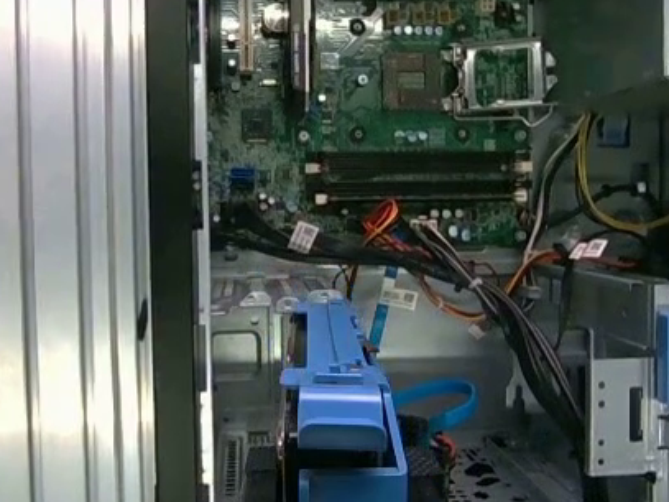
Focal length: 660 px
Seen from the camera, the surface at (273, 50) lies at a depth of 443 millimetres.
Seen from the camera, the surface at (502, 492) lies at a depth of 421 millimetres.
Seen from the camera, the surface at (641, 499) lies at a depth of 358 millimetres.
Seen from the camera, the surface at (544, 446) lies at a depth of 477 millimetres.
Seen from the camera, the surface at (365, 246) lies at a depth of 395 millimetres.
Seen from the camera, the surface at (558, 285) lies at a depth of 454 millimetres.
